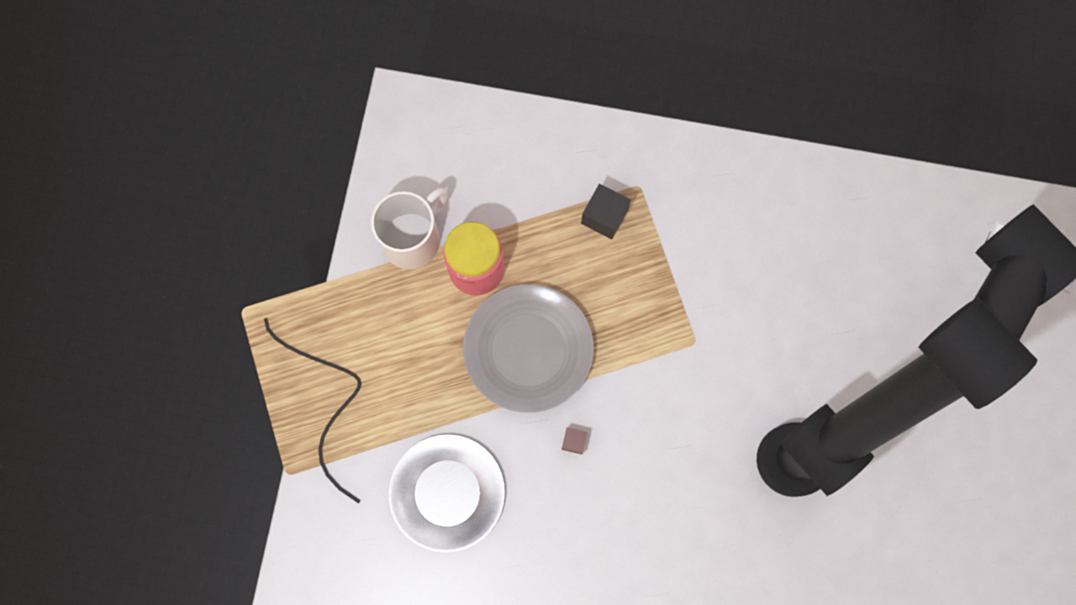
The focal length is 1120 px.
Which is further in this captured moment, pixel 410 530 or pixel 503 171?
pixel 503 171

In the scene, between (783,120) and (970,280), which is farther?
(783,120)

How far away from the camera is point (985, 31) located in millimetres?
2270

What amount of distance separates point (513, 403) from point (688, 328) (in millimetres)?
259

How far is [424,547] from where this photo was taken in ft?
4.709

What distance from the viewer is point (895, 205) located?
5.078ft

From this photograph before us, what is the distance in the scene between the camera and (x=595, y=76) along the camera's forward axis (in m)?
2.249

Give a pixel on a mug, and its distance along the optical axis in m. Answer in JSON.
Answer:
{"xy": [408, 228], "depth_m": 1.535}

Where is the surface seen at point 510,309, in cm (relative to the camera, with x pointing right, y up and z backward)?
(-3.7, -1.0, -150.6)

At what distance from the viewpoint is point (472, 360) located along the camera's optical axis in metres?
1.482

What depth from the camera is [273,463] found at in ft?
6.846

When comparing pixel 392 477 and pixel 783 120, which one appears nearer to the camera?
pixel 392 477

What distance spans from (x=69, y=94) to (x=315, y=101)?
0.496 m

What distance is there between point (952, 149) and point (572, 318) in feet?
3.638

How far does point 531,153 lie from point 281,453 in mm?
533

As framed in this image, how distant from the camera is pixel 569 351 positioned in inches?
58.88

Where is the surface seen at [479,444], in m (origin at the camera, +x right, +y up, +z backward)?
(-0.077, -0.187, -1.463)

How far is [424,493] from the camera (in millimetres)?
1461
